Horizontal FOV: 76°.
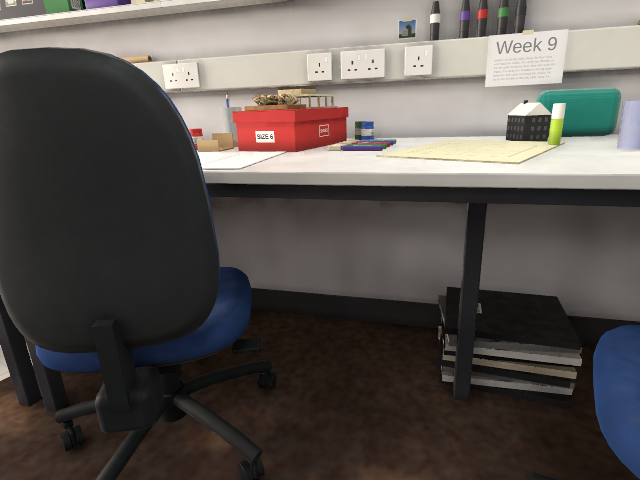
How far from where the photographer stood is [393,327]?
5.315ft

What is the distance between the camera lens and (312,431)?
3.659 feet

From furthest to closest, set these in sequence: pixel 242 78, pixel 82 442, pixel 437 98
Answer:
pixel 242 78, pixel 437 98, pixel 82 442

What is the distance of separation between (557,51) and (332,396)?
1.22 meters

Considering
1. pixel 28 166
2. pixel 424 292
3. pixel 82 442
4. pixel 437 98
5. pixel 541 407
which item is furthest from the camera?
pixel 424 292

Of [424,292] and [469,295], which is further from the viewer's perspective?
[424,292]

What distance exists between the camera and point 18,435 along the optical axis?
114.0cm

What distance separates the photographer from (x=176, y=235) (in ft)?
2.27

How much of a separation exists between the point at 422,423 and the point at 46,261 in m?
0.98

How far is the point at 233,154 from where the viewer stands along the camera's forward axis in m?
1.05

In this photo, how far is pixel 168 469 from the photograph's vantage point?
1.01m

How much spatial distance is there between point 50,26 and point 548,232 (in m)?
2.06

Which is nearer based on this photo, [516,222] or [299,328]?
[516,222]

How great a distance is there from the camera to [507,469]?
979 millimetres

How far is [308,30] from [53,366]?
123.6cm

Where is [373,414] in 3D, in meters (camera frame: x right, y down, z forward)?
(0.153, 0.499, 1.168)

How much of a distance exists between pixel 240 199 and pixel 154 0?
2.495 ft

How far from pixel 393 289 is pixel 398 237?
0.711ft

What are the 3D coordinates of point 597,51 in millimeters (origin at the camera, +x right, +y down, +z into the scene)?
(792, -538, 1166)

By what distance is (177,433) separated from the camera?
3.693ft

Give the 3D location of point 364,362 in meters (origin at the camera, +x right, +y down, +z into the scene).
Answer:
(0.153, 0.422, 1.406)

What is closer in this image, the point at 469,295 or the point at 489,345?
the point at 469,295

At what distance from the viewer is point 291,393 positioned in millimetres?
1267
